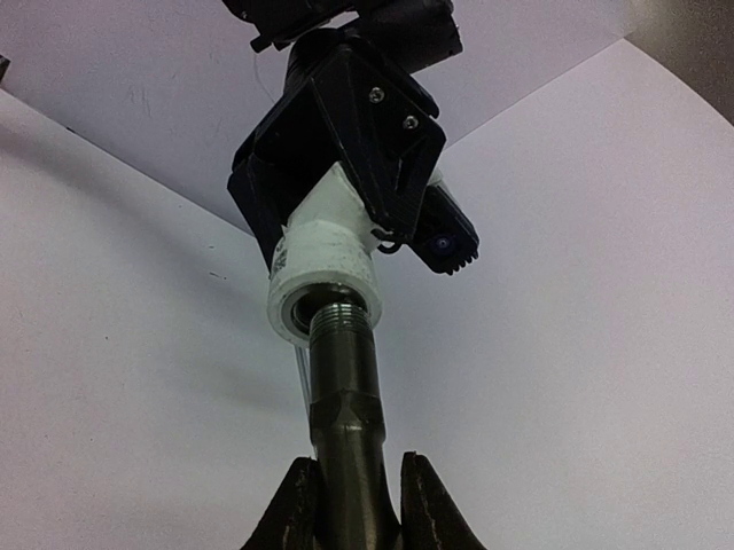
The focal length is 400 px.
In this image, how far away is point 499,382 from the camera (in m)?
0.55

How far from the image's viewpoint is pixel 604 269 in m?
0.51

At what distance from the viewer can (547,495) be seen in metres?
0.44

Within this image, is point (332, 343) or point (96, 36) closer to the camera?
point (332, 343)

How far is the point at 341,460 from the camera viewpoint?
0.270 ft

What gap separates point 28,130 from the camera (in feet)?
1.42

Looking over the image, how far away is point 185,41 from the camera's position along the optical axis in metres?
0.49

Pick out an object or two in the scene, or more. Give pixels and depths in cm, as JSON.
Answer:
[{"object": "dark faucet", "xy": [348, 390], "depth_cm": 9.5}, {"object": "white fitting", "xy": [327, 269], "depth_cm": 11.5}]

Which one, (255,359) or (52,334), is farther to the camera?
(255,359)

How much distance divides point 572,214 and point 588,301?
5.93 inches

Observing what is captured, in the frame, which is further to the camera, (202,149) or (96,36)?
(202,149)

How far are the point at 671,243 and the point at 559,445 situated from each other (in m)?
0.34

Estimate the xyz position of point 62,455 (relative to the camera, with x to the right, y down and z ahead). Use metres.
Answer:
(-0.308, 0.187, 0.301)

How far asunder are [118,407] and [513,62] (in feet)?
2.78

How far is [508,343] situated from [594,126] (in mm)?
424

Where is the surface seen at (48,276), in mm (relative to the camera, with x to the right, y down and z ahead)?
(-386, 2, 388)

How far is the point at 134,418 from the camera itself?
40.2 centimetres

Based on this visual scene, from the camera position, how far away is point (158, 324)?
51.0 centimetres
